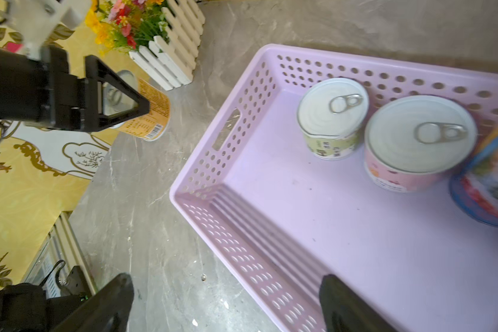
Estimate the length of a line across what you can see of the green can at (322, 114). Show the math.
Real size ≈ 7.4 cm
Edges: (298, 107), (362, 126)
Size in the image = √((362 - 298)² + (126 - 107)²) = 67 px
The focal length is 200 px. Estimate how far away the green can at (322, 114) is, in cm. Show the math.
Depth = focal length × real size / size in the image = 200 × 7.4 / 67 = 22.1 cm
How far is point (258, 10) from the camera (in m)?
0.465
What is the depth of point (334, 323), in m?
0.086
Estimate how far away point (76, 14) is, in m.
0.202
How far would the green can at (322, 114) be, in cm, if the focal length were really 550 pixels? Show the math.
Depth = focal length × real size / size in the image = 550 × 7.4 / 67 = 60.7 cm
